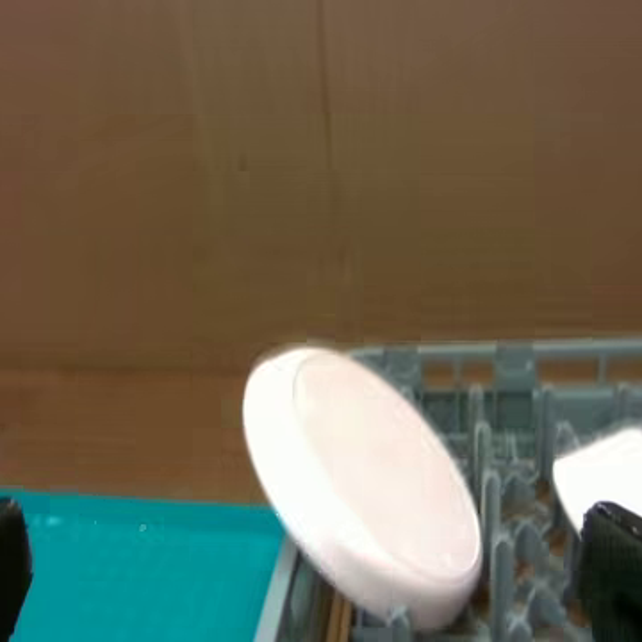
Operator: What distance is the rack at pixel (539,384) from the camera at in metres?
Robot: 0.495 metres
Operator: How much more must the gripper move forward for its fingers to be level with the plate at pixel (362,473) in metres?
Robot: 0.182 metres
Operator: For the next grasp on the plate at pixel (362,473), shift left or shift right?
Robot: right
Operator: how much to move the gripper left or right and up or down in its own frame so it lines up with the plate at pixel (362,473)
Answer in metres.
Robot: right by 0.032 metres / down by 0.138 metres
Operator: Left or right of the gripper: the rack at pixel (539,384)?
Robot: right
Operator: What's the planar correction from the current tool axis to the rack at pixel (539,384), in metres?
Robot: right by 0.201 metres / down by 0.186 metres
